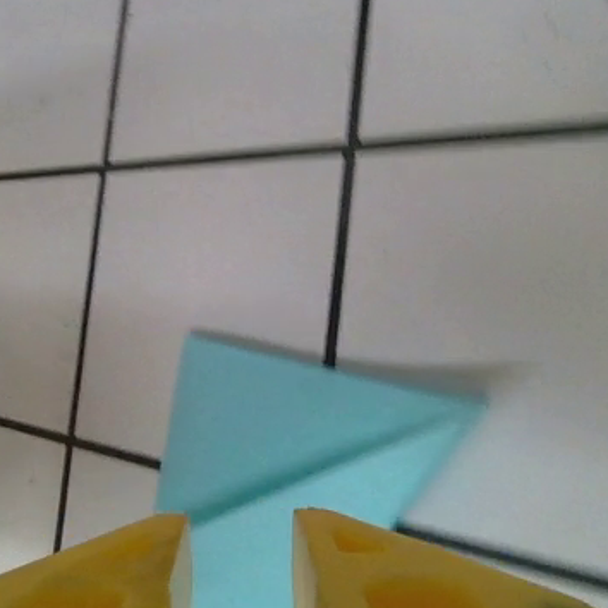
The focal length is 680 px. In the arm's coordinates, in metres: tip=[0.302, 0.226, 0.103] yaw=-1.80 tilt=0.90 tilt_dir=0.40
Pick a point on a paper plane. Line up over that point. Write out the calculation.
Paper plane: pixel (311, 454)
Where the gripper would land: (458, 502)
Gap right in the image ≈ -0.039 m
Gap up in the image ≈ 0.012 m
Image right, in the arm's axes = (cos(yaw), sin(yaw)) = (cos(-1.80), sin(-1.80)) = (-0.227, -0.974)
Image up, in the arm's axes = (-sin(yaw), cos(yaw)) = (0.974, -0.227)
Move = gap right * image right + gap up * image up = -0.039 * (-0.227, -0.974) + 0.012 * (0.974, -0.227) = (0.021, 0.035) m
Target = tip + move = (0.302, 0.226) + (0.021, 0.035) = (0.323, 0.261) m
Distance to move = sqrt(0.021^2 + 0.035^2) = 0.041 m
Lined up to begin with (within 0.02 m)? 0.041 >= 0.02, so no
